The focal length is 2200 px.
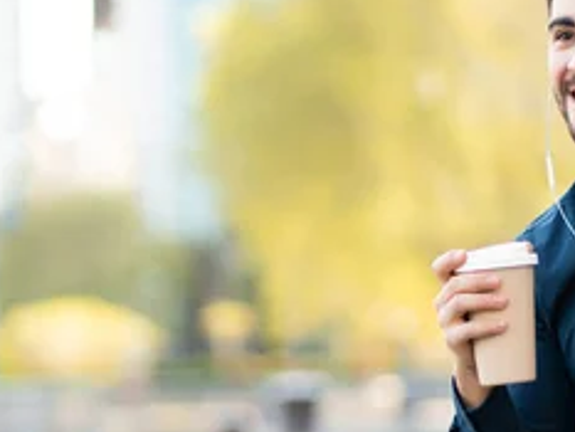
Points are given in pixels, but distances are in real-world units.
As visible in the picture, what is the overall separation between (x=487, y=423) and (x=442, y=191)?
34287 millimetres

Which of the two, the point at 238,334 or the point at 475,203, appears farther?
the point at 238,334

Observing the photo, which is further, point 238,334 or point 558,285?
point 238,334

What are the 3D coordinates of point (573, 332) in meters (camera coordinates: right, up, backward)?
(0.51, -0.21, -3.90)

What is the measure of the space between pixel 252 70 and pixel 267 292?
673 cm

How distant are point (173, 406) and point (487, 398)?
1722 inches

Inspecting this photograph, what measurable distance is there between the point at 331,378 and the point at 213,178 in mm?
16492

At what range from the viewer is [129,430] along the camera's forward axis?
44.7 metres

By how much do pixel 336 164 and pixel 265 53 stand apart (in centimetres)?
254

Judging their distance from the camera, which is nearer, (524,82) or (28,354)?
(524,82)

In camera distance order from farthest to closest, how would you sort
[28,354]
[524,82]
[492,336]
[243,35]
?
[28,354] → [243,35] → [524,82] → [492,336]

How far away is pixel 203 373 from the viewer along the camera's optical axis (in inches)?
2635

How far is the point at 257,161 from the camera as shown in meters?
41.9

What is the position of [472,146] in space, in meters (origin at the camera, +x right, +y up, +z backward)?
(3.07, 1.15, -36.48)

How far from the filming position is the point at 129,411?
1800 inches

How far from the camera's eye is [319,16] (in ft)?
134

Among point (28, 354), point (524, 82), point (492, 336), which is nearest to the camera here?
point (492, 336)

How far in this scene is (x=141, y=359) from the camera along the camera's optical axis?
226ft

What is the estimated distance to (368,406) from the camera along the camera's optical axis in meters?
45.1

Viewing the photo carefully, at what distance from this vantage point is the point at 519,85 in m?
35.4

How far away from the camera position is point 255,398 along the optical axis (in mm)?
47354

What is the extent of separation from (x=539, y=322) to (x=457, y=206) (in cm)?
3413

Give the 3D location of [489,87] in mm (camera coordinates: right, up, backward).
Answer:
(3340, 2122, -36303)
